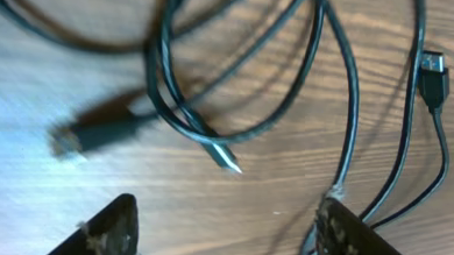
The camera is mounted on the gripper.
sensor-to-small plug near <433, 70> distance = 238mm.
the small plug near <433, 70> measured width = 18mm.
